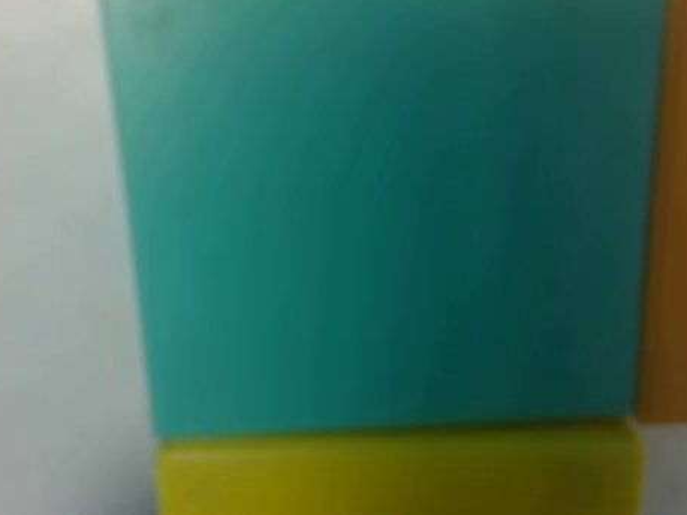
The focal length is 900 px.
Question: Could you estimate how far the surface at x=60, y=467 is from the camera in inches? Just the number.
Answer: 4

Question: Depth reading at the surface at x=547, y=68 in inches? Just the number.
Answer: 3

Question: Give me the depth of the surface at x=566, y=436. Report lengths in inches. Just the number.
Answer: 3

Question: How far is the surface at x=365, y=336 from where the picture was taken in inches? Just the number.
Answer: 3

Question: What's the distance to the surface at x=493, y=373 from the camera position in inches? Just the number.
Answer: 3

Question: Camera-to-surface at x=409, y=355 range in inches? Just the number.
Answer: 3

